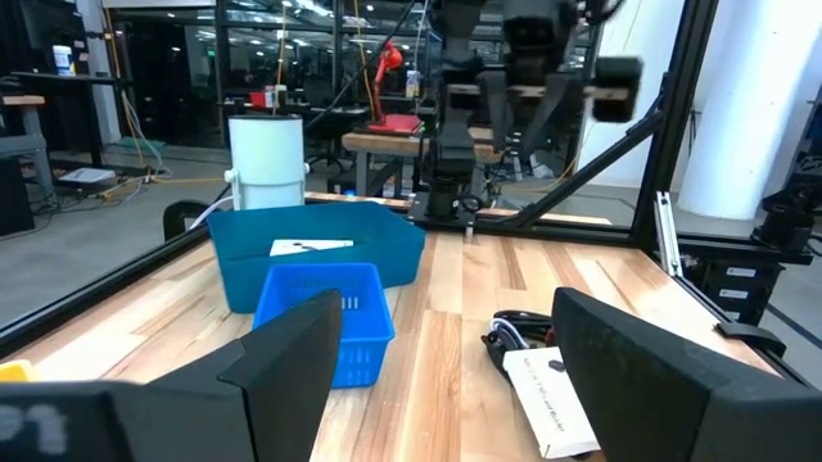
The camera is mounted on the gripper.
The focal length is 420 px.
### Camera distance of the blue basket at column 296, row 281? No need to be exact. Say it as you would aloud.
forty-five centimetres

### How far does the hand have to reach forward to get level with the blue bin at column 401, row 245? No need to be exact. Say it as you would aloud.
forty centimetres

### How far left or right should I steer the arm to line up with the blue basket at column 296, row 281? No need to be exact. Say it as you would aloud.
left fourteen centimetres

